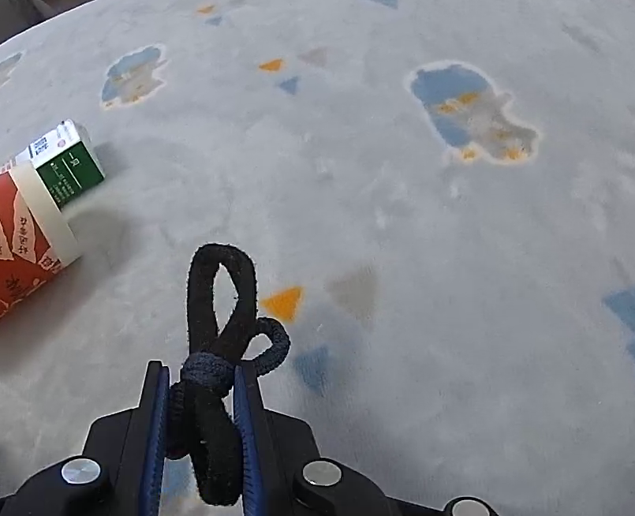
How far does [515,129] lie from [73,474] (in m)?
0.228

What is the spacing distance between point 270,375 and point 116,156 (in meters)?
0.169

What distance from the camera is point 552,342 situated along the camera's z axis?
0.155m

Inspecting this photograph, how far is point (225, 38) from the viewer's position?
0.324 meters

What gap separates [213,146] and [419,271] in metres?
0.129

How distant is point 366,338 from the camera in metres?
0.168

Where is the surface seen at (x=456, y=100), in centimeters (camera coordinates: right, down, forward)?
(7.6, -8.1, 23.9)

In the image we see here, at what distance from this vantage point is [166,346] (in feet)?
0.582

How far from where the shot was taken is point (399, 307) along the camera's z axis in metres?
0.173

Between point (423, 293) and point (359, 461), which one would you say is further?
point (423, 293)

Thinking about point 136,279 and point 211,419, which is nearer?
point 211,419

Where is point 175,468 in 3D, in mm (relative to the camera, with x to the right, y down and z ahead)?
(-45, 71, 147)

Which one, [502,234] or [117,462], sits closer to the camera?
[117,462]

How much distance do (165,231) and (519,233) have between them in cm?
15.5

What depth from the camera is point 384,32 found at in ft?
0.954

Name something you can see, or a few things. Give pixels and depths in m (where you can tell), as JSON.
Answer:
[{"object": "small green-and-white box", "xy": [69, 165], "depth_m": 0.229}, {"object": "knotted black hair tie", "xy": [218, 353]}]

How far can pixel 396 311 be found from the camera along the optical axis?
173 mm

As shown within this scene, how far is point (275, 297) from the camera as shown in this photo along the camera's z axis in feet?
0.604
